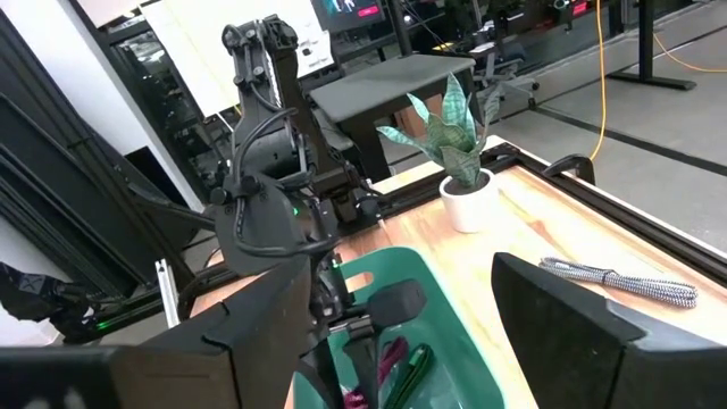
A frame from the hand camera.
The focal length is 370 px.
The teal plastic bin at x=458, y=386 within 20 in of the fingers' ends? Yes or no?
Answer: Yes.
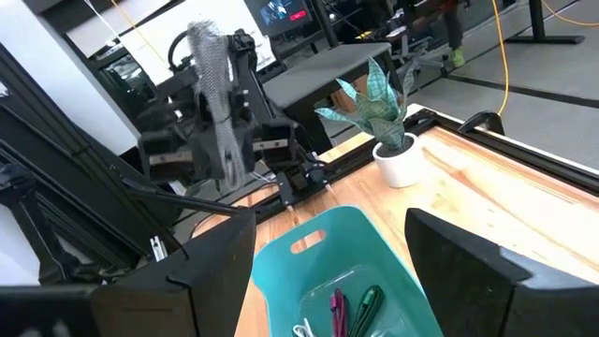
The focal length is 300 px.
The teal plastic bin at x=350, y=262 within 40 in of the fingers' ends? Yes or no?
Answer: Yes.
